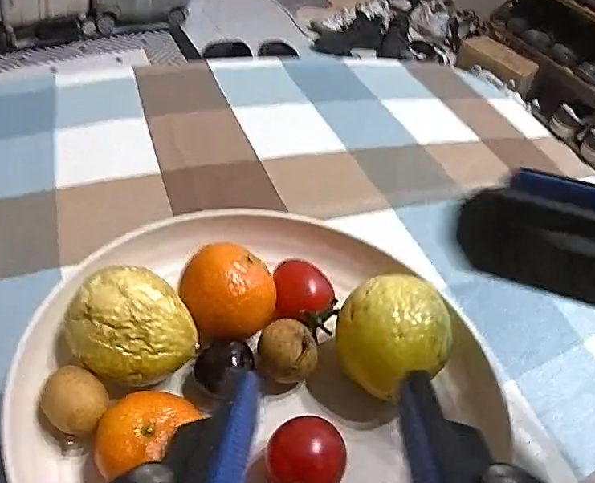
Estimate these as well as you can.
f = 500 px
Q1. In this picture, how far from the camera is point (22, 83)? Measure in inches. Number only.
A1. 13.6

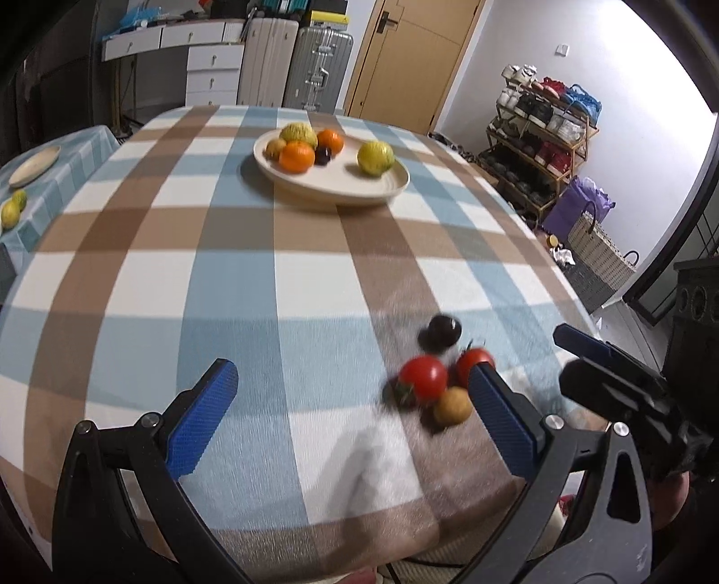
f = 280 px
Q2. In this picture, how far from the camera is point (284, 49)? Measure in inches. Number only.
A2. 46.4

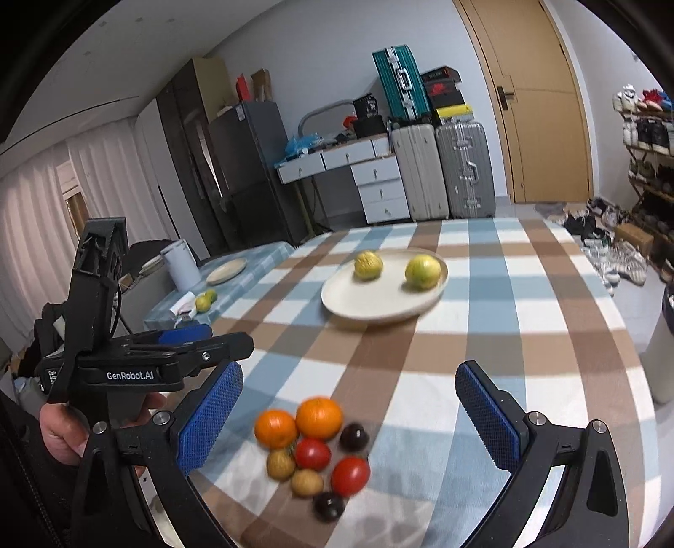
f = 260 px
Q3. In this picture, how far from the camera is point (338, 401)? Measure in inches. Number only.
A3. 9.9

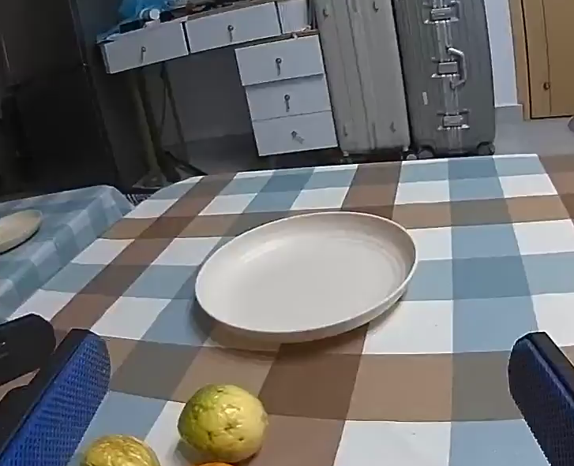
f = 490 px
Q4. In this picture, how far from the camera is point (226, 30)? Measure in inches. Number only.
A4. 72.5

